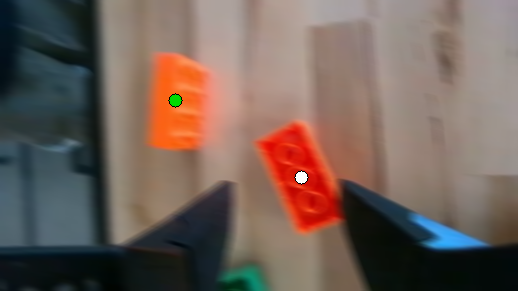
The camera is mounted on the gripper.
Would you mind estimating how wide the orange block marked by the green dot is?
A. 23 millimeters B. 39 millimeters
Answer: B
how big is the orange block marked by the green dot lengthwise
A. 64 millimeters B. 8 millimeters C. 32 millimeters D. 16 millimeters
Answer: A
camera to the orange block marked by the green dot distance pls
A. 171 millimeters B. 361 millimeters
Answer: A
